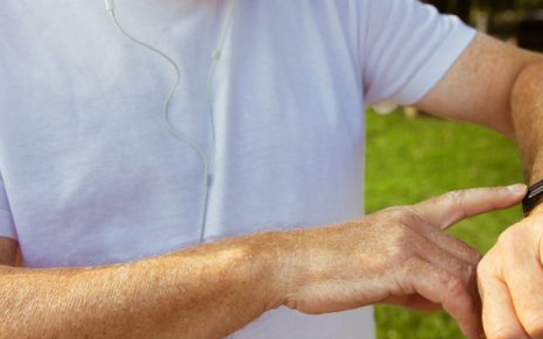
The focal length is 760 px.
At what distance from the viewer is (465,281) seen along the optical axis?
1136mm

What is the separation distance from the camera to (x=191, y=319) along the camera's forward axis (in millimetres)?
1172

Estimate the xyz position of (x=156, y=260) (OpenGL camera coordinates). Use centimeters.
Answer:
(-18, -14, -120)

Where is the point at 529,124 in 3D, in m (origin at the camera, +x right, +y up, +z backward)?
(0.55, 0.10, -1.63)

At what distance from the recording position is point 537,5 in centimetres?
4782

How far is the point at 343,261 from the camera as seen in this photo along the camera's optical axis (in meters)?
1.17

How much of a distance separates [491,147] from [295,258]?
10.3 meters

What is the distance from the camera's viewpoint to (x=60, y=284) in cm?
119

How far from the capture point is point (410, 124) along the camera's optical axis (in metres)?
13.8

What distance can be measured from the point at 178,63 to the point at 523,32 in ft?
113

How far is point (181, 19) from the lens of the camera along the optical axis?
165 cm

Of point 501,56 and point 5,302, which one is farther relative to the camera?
point 501,56

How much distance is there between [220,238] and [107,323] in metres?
0.41

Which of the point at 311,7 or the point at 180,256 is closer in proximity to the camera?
the point at 180,256

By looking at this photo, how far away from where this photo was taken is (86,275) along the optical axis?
3.93 ft

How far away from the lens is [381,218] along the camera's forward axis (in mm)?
1191

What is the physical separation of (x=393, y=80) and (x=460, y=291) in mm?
884

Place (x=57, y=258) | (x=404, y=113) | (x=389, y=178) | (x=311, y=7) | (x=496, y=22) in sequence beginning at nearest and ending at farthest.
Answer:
(x=57, y=258), (x=311, y=7), (x=389, y=178), (x=404, y=113), (x=496, y=22)

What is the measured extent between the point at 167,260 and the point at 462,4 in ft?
45.8

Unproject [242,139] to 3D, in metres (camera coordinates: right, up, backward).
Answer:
(-0.06, 0.06, -1.59)

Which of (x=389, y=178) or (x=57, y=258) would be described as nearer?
(x=57, y=258)

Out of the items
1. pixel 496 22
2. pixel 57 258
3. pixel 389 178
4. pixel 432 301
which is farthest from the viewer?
pixel 496 22

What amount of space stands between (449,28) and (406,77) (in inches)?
6.2
